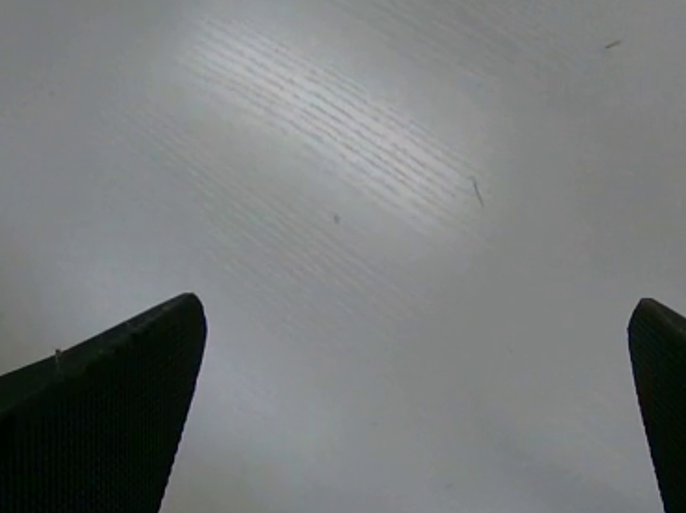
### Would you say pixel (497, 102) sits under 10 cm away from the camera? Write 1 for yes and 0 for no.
0

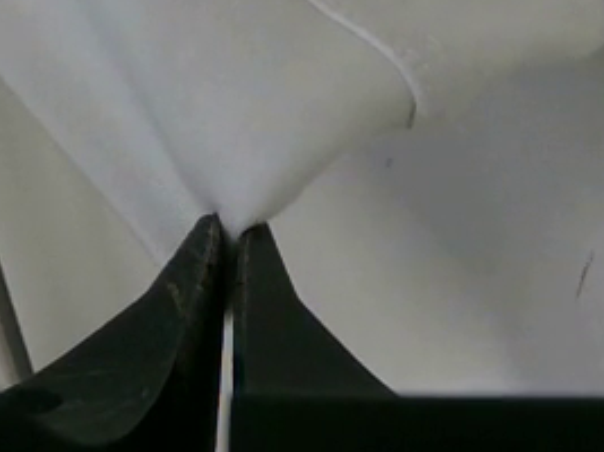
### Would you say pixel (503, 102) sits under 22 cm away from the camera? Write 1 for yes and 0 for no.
0

